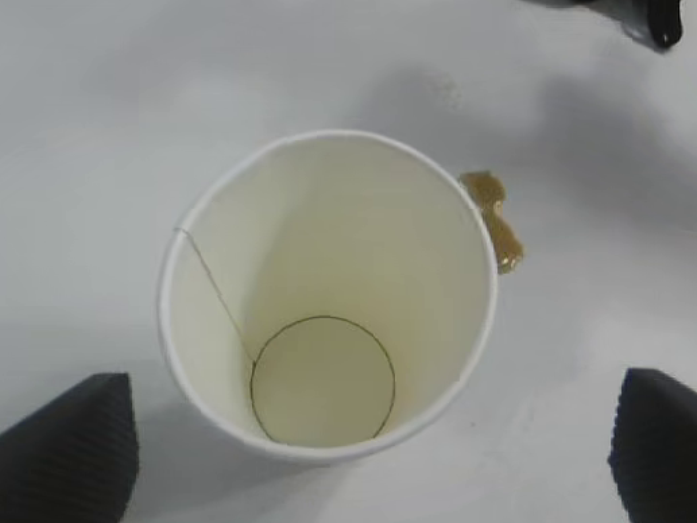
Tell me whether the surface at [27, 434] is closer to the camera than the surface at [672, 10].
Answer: Yes.
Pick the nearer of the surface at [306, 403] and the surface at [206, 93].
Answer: The surface at [306, 403].
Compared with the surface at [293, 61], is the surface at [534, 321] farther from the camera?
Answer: No.
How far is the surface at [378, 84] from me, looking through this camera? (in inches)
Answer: 13.9 inches.
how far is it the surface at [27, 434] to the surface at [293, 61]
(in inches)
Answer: 11.3 inches.
